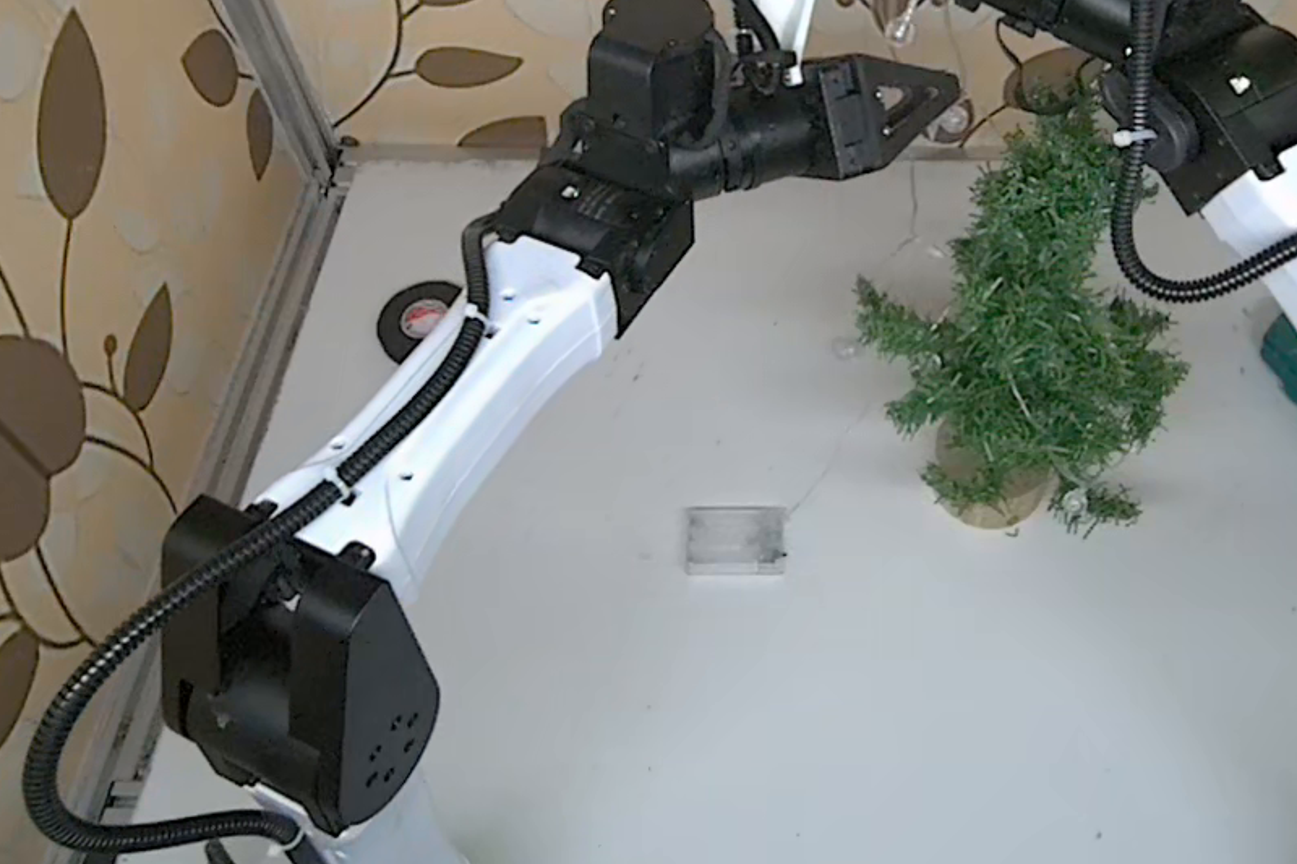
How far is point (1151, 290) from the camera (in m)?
0.527
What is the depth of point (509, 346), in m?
0.536
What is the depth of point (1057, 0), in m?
0.593
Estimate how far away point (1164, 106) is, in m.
0.542
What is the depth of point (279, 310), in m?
1.175
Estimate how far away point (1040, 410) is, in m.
0.784
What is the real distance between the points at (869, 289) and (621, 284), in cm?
35.6
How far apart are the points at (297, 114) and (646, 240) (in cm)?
76.5
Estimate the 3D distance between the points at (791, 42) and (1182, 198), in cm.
23.4
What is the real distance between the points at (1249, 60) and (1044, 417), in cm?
30.4
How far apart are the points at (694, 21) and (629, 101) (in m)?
0.051
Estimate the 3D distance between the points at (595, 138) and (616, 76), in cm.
4.5
